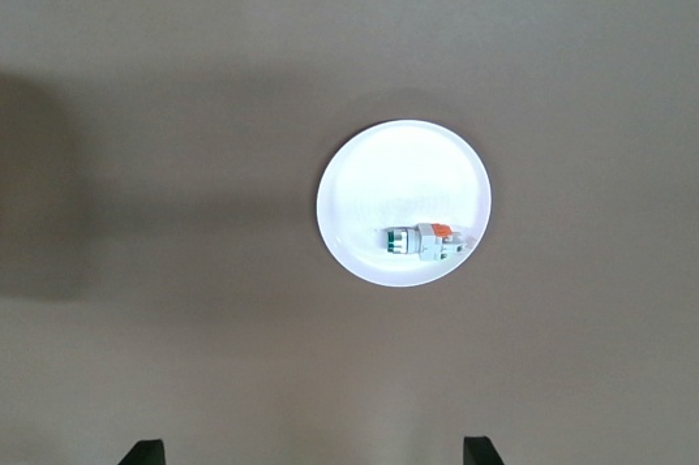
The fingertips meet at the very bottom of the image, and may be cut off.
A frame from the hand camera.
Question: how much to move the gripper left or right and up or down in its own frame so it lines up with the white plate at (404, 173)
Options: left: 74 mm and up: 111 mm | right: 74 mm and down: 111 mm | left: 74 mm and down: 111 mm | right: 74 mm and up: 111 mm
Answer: right: 74 mm and up: 111 mm

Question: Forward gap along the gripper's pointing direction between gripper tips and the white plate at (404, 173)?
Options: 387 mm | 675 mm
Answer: 387 mm

